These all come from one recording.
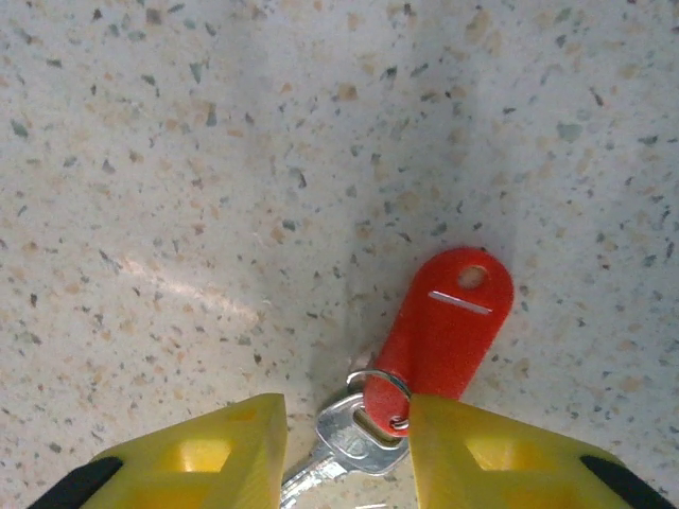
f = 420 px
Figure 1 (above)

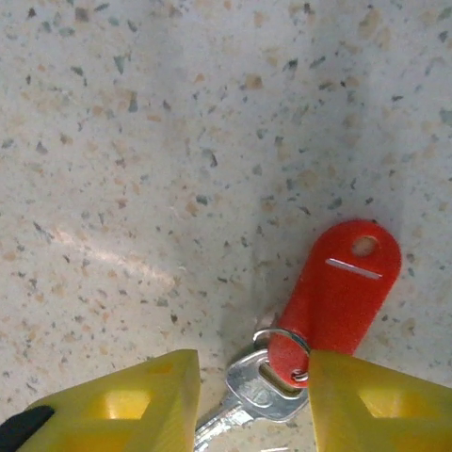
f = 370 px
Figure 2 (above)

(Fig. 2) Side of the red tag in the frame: right.
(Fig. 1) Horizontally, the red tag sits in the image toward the right.
